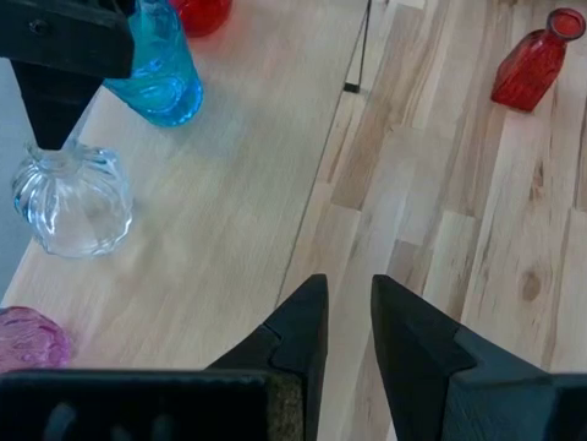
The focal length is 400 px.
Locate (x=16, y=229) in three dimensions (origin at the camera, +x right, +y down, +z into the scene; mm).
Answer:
(-939, 31, 1394)

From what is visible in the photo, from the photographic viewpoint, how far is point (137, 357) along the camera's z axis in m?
0.28

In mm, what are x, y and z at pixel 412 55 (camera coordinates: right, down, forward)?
(151, -208, 493)

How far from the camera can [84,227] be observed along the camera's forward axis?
27.8 centimetres

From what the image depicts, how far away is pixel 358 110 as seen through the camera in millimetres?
480

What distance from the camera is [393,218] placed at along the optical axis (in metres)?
0.44

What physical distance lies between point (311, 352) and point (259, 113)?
0.28 meters

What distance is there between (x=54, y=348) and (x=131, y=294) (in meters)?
0.06

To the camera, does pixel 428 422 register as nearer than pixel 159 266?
Yes

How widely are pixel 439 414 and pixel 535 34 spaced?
46.8 cm

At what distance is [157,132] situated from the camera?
328 mm

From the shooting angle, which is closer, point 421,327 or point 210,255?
point 421,327

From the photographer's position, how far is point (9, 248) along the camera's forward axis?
137.9cm

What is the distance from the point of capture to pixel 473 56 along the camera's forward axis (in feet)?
1.59

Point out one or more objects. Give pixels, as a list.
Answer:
- clear vase (70, 210)

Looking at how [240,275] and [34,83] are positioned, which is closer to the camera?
[34,83]

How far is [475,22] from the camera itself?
0.50 m

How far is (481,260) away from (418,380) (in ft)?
1.31
